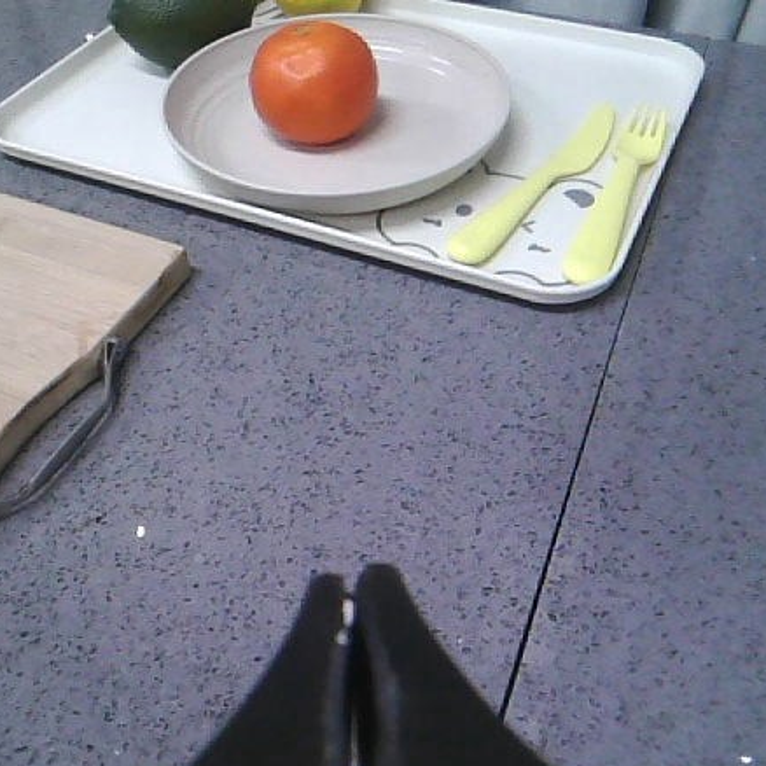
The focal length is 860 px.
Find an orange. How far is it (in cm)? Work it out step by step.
Position in the image: (312, 77)
Edges: (250, 82), (376, 82)
Size in pixels = 376 - 250 = 126 px
Real size ~ 6.9 cm
Depth = focal length * real size / size in pixels = 860 * 6.9 / 126 = 47.1 cm
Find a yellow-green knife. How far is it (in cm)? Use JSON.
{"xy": [476, 243], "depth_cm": 42.6}
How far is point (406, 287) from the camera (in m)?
0.424
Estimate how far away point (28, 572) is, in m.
0.321
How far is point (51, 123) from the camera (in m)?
0.533
